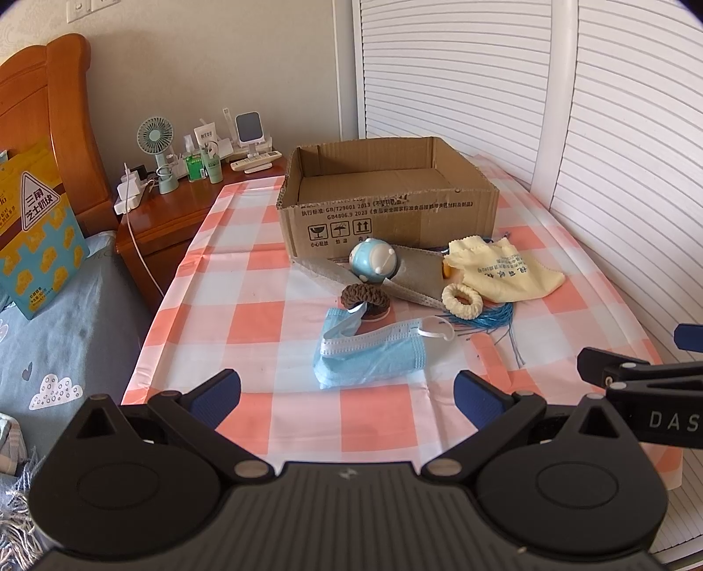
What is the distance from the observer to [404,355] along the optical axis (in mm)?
246

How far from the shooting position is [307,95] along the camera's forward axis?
0.943 m

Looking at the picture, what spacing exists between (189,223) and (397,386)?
57.7 cm

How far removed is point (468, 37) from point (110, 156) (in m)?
1.021

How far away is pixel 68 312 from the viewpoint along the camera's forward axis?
45.8cm

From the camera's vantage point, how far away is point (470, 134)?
63.6 cm

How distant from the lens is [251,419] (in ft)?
0.779

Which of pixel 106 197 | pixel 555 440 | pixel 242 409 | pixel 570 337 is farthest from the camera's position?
pixel 106 197

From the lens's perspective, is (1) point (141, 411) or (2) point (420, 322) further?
(2) point (420, 322)

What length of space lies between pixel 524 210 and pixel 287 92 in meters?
0.844

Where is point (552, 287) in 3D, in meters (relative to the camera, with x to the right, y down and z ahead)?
(0.222, -0.007, 0.308)

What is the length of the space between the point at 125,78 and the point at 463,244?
1.005 m

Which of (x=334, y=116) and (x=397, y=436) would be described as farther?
(x=334, y=116)

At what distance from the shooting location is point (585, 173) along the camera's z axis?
15.46 inches

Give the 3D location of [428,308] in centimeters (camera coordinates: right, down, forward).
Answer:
(7.8, 1.4, 31.4)

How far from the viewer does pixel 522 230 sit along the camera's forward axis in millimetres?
402

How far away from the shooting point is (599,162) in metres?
0.360

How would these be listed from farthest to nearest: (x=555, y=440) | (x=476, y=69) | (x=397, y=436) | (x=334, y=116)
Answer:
(x=334, y=116), (x=476, y=69), (x=397, y=436), (x=555, y=440)

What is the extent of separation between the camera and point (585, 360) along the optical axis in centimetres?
13.4

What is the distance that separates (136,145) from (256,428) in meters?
0.972

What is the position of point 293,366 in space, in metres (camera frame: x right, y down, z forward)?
(-0.047, 0.062, 0.276)

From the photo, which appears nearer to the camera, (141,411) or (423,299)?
(141,411)

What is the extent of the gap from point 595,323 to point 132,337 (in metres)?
0.753
